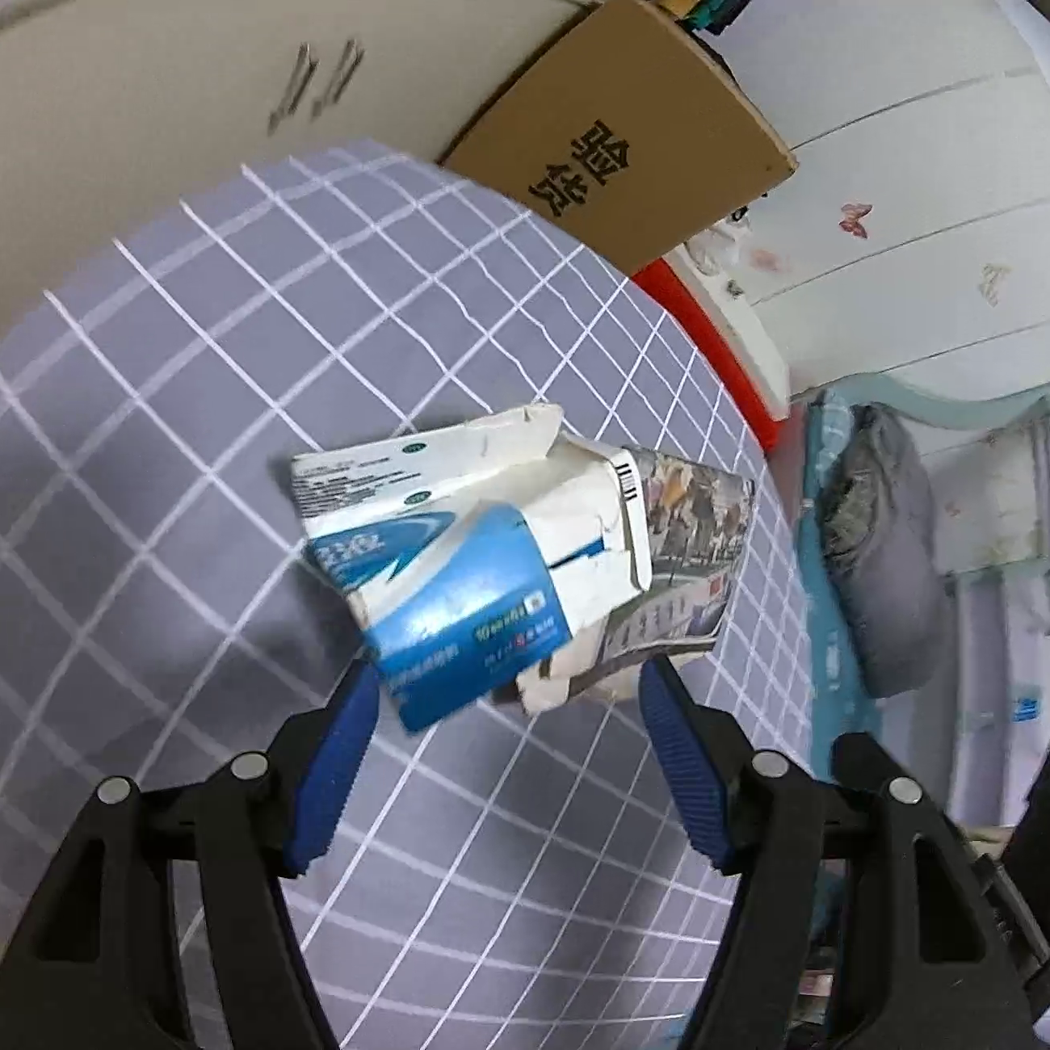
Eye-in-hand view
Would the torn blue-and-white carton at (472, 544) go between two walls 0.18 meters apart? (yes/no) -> yes
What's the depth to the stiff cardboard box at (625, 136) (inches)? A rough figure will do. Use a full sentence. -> The camera sees the stiff cardboard box at (625, 136) at a depth of 25 inches.
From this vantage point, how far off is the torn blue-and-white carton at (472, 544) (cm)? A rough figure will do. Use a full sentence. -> Measured from the camera, the torn blue-and-white carton at (472, 544) is 14 centimeters away.
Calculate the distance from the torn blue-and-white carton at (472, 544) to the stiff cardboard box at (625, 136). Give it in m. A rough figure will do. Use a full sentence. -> A straight line from the torn blue-and-white carton at (472, 544) to the stiff cardboard box at (625, 136) would be 0.88 meters long.
